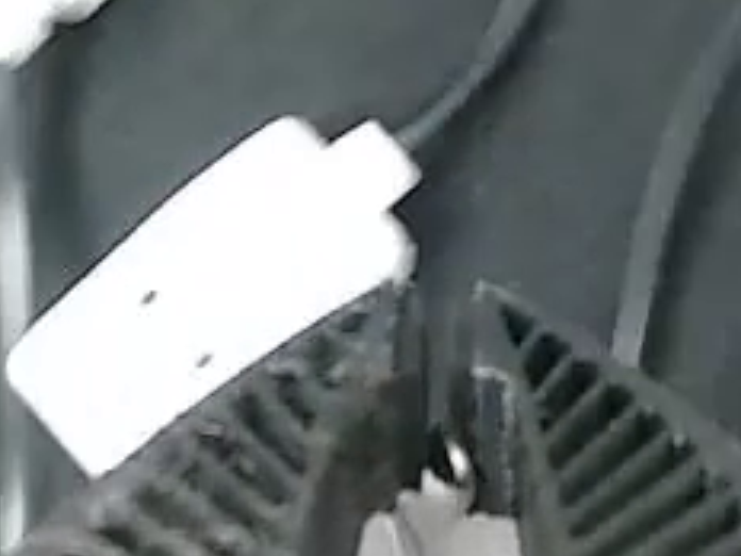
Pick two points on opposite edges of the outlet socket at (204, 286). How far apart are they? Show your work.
Physical size: about 6.2 cm
Edges: (26, 403), (405, 154)
Apparent size = sqrt((405 - 26)^2 + (403 - 154)^2) = 453 px
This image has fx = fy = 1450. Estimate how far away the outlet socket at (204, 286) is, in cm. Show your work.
Depth = focal length * physical size / apparent size = 1450 * 6.2 / 453 = 19.8 cm
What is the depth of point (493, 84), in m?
0.217
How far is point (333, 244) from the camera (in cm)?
19.7
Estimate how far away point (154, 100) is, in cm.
22.3
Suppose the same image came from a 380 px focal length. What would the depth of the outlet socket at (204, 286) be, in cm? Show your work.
Depth = focal length * physical size / apparent size = 380 * 6.2 / 453 = 5.2 cm
